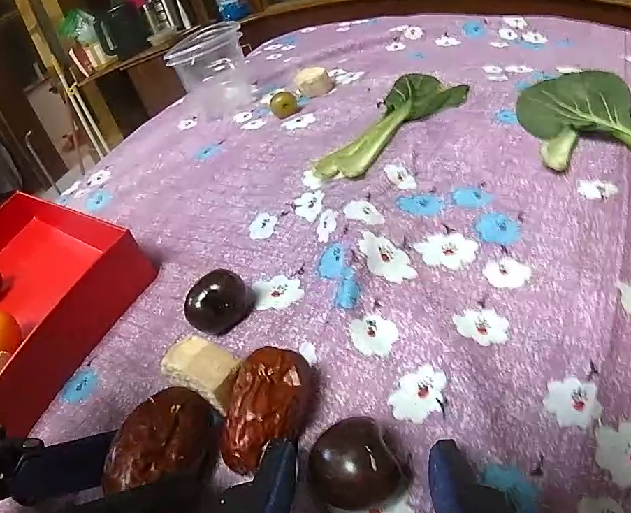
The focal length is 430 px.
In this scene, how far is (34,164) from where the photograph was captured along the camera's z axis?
307.0 cm

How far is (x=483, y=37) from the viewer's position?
42.1 centimetres

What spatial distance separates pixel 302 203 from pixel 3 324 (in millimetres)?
194

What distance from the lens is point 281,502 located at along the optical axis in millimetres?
89

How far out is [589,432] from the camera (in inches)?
4.13

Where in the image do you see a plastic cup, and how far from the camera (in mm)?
[212, 66], 371 mm

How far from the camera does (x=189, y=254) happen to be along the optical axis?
239mm

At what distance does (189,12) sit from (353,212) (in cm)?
169.4

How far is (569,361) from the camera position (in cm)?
12.6

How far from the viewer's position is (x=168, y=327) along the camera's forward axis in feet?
0.647

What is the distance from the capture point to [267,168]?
11.33 inches

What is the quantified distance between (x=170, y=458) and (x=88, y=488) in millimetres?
45

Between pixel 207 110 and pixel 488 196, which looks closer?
pixel 488 196

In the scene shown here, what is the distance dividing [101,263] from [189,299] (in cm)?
6.3

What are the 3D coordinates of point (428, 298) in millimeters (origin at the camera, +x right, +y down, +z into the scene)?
(44, 16, 164)

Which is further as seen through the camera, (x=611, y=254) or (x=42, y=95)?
(x=42, y=95)

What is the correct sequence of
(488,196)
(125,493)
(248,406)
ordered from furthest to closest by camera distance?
(488,196) → (248,406) → (125,493)

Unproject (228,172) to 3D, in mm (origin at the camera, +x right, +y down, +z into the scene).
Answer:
(-61, -61, 297)
